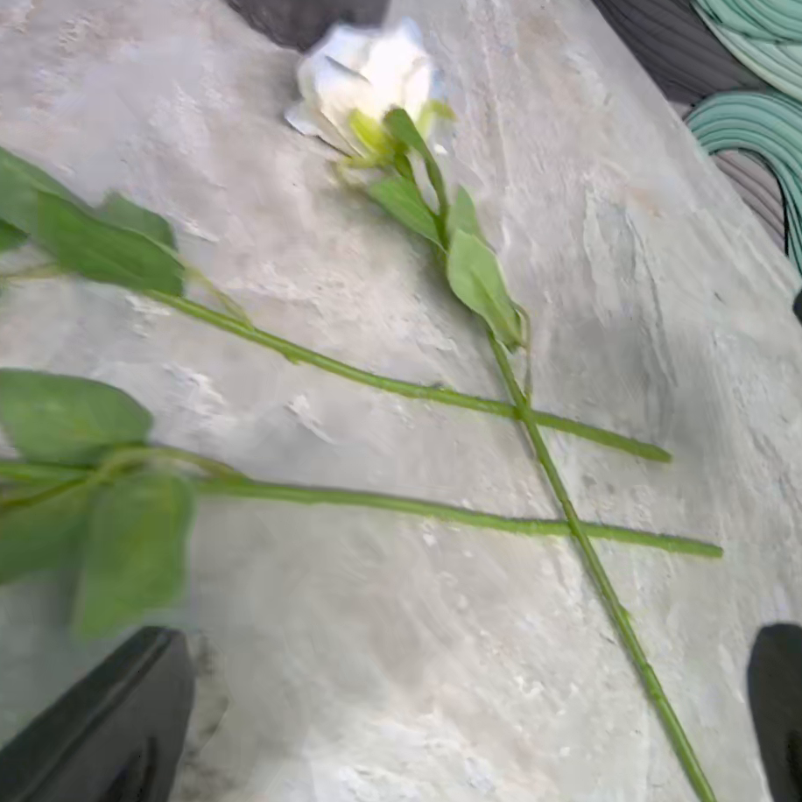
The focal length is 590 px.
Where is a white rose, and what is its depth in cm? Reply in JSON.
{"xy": [370, 71], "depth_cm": 28.6}
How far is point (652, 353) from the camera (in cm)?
36.3
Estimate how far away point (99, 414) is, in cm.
20.1
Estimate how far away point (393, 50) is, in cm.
29.0
